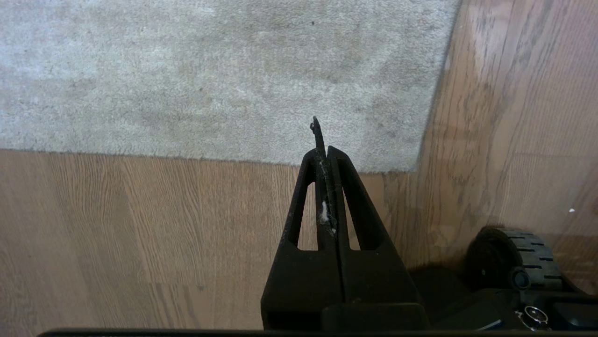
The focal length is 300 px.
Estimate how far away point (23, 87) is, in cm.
44.9
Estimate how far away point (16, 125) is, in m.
0.481
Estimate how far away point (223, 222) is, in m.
0.544
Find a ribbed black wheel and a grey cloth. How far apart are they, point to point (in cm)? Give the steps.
Ribbed black wheel: pixel (505, 248), depth ≈ 45.7 cm
Grey cloth: pixel (173, 77), depth ≈ 42.9 cm
Gap in the image plane ≈ 55.5 cm
Depth gap = 45.7 - 42.9 = 2.8 cm
Distance = √(gap in the image plane² + depth gap²) = √(55.5² + 2.8²) = 55.6 cm
